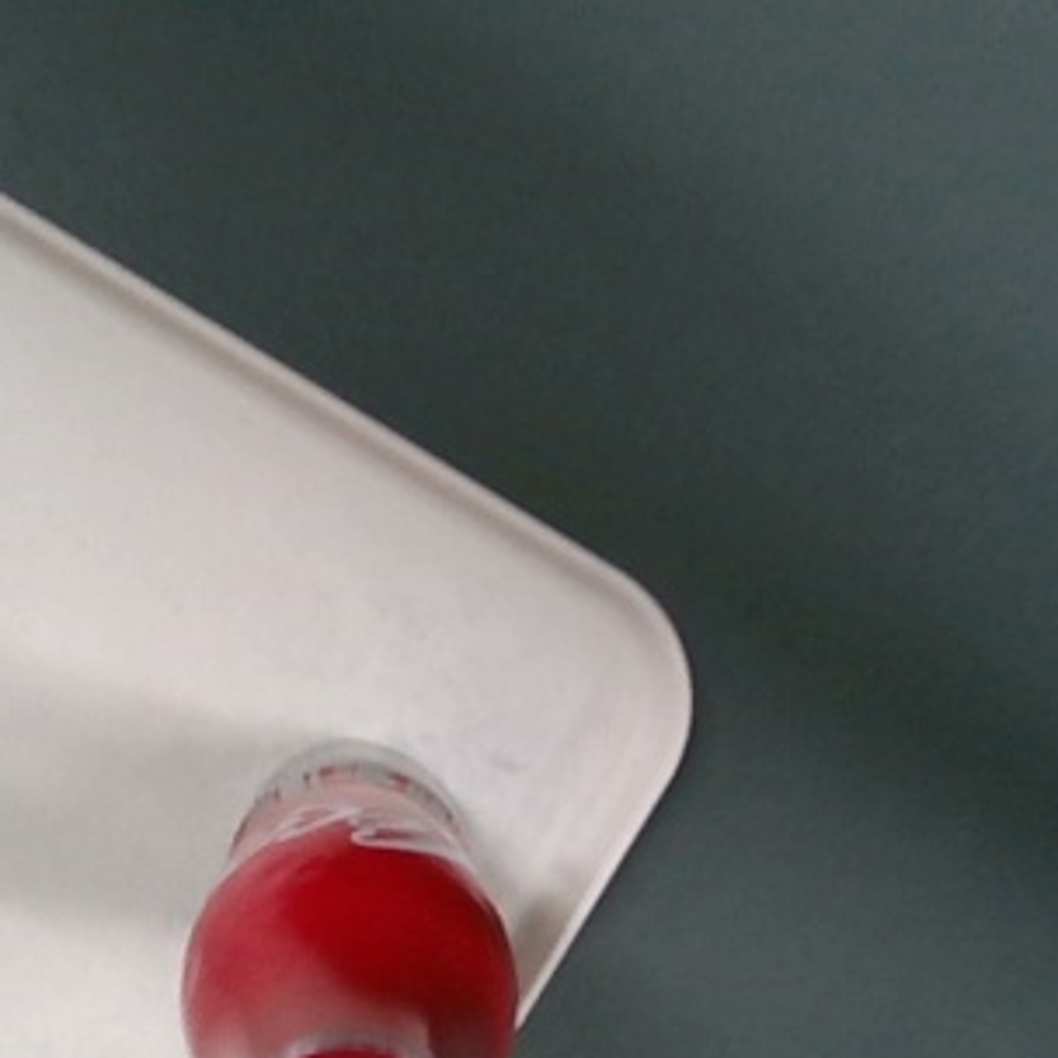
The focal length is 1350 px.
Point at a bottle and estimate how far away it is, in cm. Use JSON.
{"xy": [353, 986], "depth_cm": 18.6}
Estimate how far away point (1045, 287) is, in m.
0.32
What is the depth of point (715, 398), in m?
0.32
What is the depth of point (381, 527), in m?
0.31
